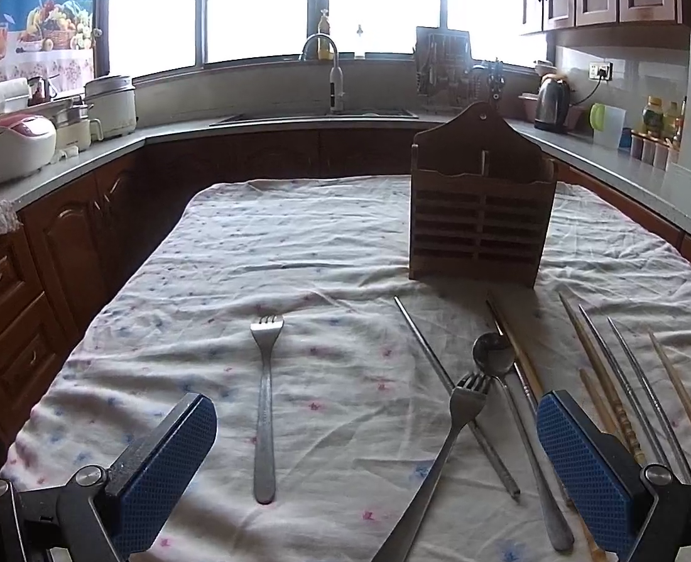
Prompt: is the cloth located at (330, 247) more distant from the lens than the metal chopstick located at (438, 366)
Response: Yep

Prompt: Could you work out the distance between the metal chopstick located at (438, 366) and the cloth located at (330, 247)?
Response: 23.2 centimeters

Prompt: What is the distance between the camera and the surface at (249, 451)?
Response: 22.2 centimeters

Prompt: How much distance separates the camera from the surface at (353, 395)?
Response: 26.4 centimeters

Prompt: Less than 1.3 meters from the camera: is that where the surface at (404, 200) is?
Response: Yep

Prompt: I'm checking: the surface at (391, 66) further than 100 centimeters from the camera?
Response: Yep

